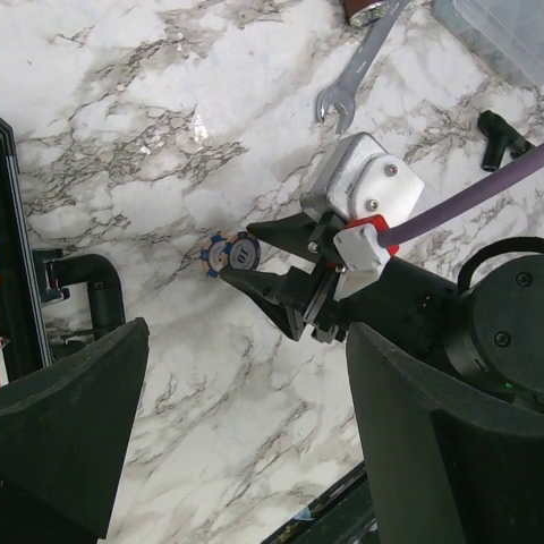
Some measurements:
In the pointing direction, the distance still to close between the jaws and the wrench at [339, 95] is 0.330 metres.
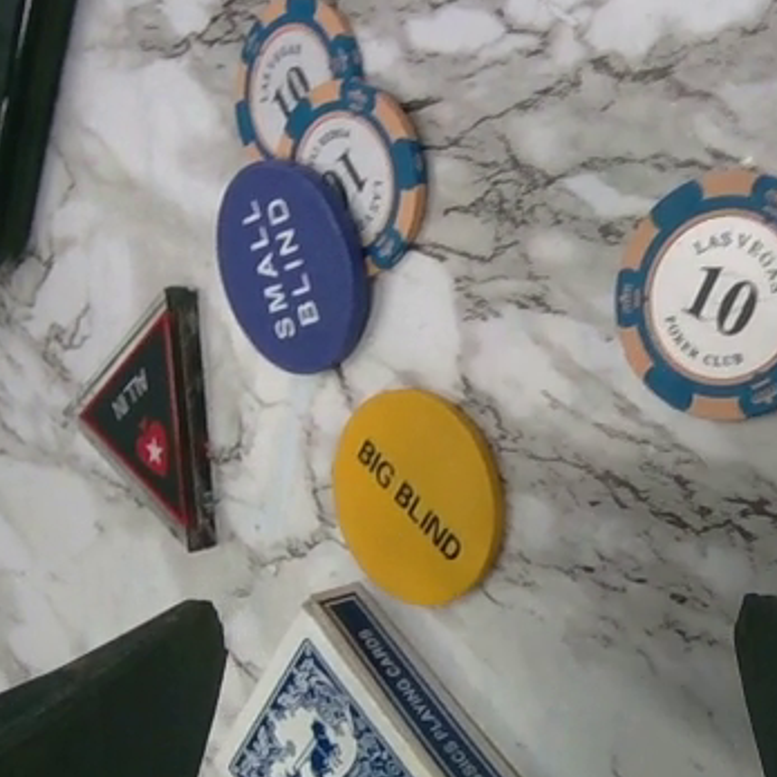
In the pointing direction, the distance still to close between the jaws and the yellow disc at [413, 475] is 0.046 metres.
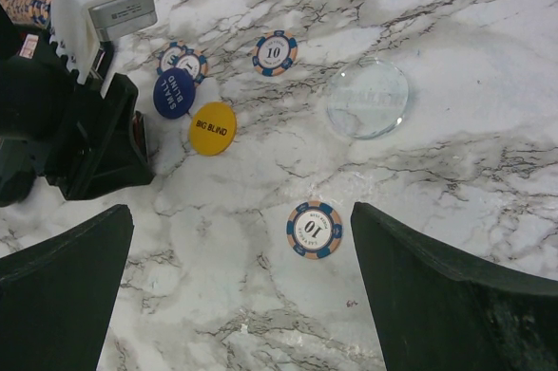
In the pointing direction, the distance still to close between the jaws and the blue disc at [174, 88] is 0.196 metres.
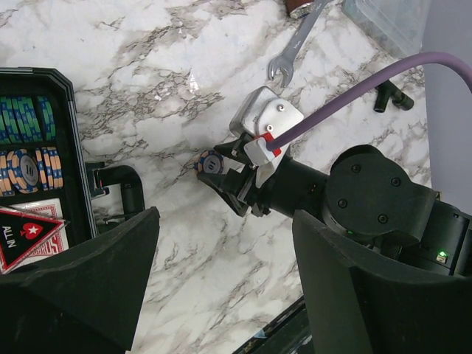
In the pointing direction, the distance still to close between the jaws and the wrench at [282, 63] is 0.332 metres.
